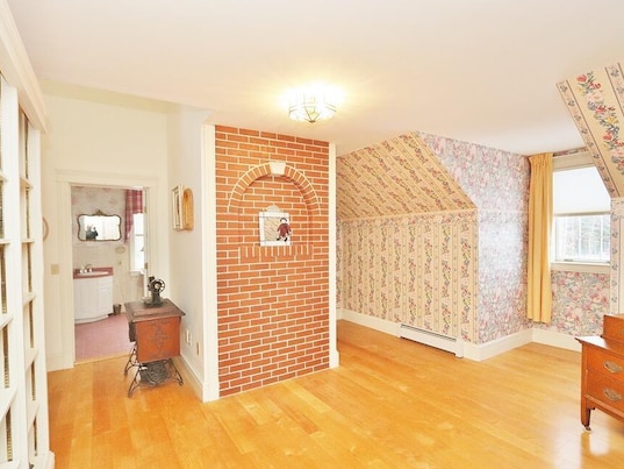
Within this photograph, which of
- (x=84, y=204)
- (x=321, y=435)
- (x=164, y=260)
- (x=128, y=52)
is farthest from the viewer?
(x=84, y=204)

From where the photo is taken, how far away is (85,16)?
4.73 feet

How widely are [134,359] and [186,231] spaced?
5.39 feet

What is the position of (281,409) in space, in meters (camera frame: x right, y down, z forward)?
(-0.22, 1.29, 2.61)

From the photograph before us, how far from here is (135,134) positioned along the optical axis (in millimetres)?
3895

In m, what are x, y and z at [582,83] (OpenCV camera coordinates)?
(1.54, -0.86, 1.98)

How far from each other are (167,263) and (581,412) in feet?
12.7

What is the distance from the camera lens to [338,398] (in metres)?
2.76

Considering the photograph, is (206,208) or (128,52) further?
(206,208)

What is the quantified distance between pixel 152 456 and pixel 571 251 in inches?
171

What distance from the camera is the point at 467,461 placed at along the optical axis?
1955 millimetres

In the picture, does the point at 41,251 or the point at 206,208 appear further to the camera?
the point at 206,208

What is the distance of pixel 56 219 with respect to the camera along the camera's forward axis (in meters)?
3.50

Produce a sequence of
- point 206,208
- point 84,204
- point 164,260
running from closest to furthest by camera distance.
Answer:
point 206,208 < point 164,260 < point 84,204

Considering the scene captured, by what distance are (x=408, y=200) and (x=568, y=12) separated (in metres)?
2.74

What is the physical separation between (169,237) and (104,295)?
235cm

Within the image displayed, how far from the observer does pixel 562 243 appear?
3.91 metres

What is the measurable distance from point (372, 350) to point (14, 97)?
3.57 metres

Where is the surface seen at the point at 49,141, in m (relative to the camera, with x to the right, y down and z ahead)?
(-2.51, -0.89, 3.49)

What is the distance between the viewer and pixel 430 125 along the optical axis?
283 centimetres

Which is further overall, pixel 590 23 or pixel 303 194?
pixel 303 194

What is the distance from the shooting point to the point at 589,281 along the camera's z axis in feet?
11.8

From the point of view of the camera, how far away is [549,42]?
1.59 m
